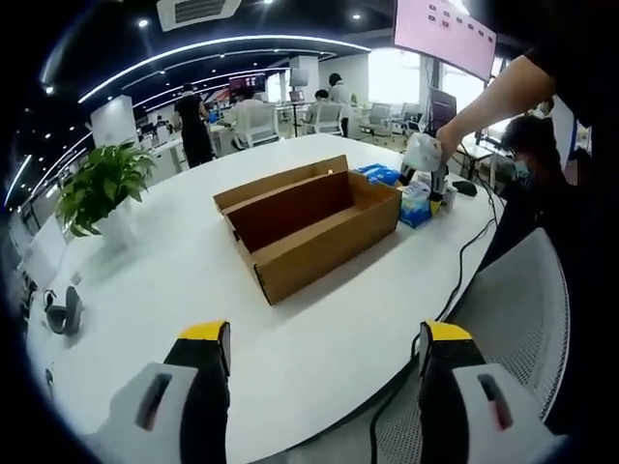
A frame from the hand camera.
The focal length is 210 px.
Question: Which of the two, pixel (414, 290) or pixel (487, 240), is further from the camera?
Answer: It's pixel (487, 240).

Question: How far is pixel (166, 136) from me, looking through this camera?
Answer: 349.5 cm from the camera.

Question: How far off is the shoe box near (308, 224) from whoever took this picture?
Answer: About 43.8 cm.

Question: In terms of distance from the camera, does pixel (313, 369) exceed pixel (243, 84)?
Answer: no

Question: What distance separates pixel (291, 217) from the camera?
Answer: Estimated at 41.2 cm.

Question: Please report the distance between the lens and pixel (261, 371).
Answer: Close to 20.8 cm.

Question: Distance between the shoe box near (308, 224) and pixel (414, 290) please
Answer: Somewhere around 25.4 cm.

